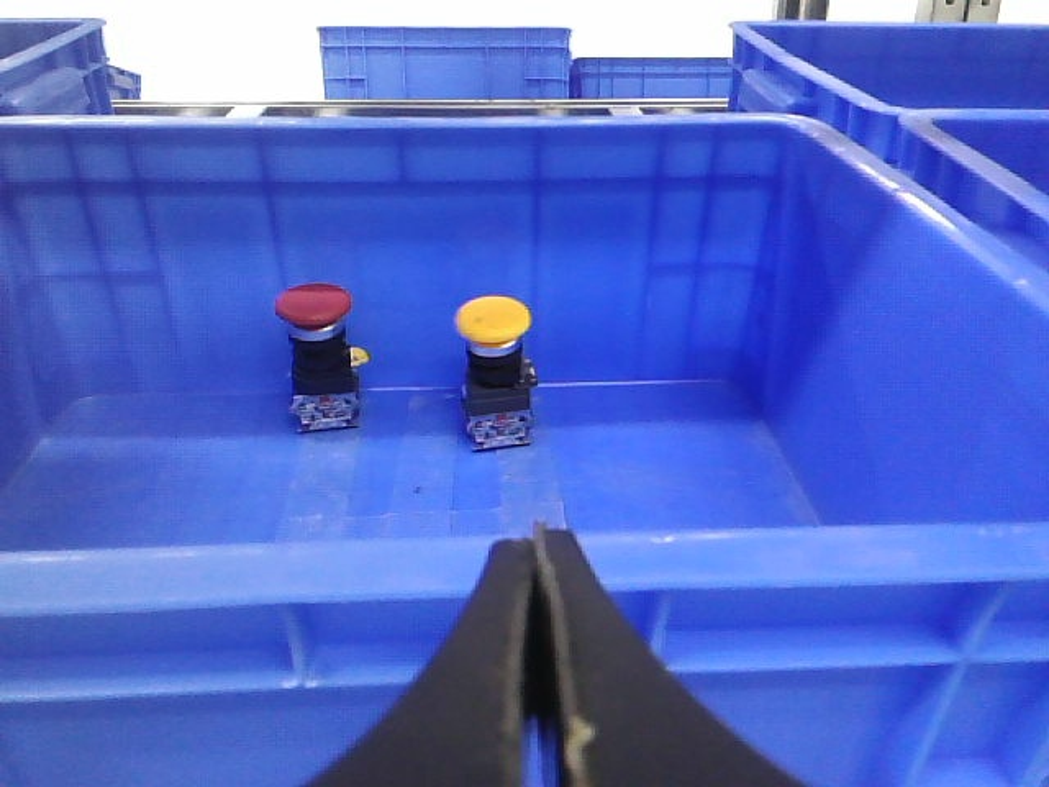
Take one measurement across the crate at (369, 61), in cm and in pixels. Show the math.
True span ≈ 36.6 cm
Opposite edges: (323, 63), (569, 63)
Span in pixels = 569 − 323 = 246 px
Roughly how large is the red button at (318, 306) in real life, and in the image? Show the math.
True span ≈ 3.6 cm
Opposite edges: (276, 306), (349, 306)
Span in pixels = 349 − 276 = 73 px
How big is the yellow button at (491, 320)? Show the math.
True span ≈ 3.6 cm
Opposite edges: (456, 320), (530, 320)
Span in pixels = 530 − 456 = 74 px
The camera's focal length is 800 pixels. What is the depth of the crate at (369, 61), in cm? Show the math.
Distance from the camera = focal length × true span / span in pixels = 800 × 36.6 / 246 = 119.0 cm
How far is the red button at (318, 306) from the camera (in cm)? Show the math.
Distance from the camera = focal length × true span / span in pixels = 800 × 3.6 / 73 = 39.5 cm
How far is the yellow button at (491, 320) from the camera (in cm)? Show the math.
Distance from the camera = focal length × true span / span in pixels = 800 × 3.6 / 74 = 38.9 cm
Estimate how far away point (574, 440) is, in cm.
43.4
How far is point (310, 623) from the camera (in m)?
0.150
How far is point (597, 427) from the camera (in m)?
0.444
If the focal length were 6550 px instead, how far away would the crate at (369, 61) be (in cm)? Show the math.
Distance from the camera = focal length × true span / span in pixels = 6550 × 36.6 / 246 = 974.5 cm
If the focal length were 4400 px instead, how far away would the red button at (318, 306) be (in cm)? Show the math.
Distance from the camera = focal length × true span / span in pixels = 4400 × 3.6 / 73 = 217.0 cm
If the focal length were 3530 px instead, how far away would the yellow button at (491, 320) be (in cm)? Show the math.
Distance from the camera = focal length × true span / span in pixels = 3530 × 3.6 / 74 = 171.7 cm
